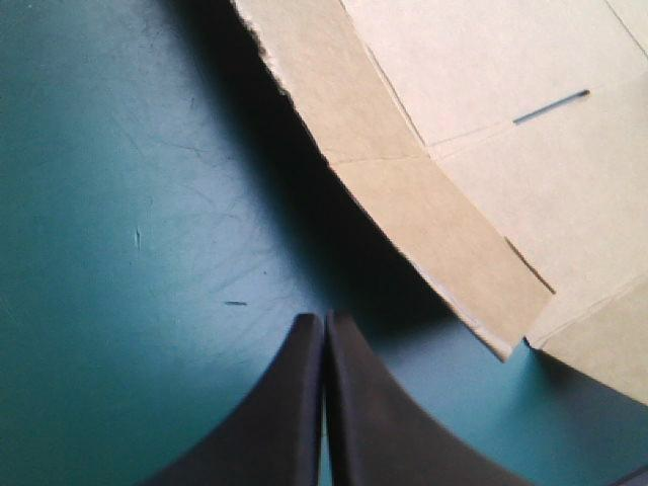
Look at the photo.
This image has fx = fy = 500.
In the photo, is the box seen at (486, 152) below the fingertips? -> no
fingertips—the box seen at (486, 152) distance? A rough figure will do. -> ~19 cm
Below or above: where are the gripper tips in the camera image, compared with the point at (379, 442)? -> above
